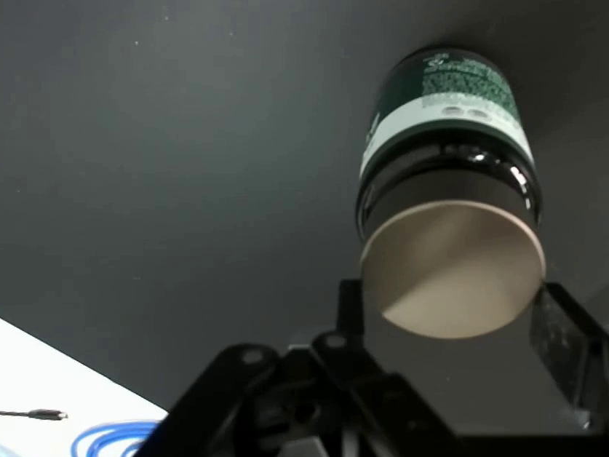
Need the farther of the brownish cap and the label from the camera.
The label
What gripper opening do I need for the brownish cap?
52 mm
Determine the distance from the label at x=466, y=82 to the brownish cap at x=455, y=272.
78 mm
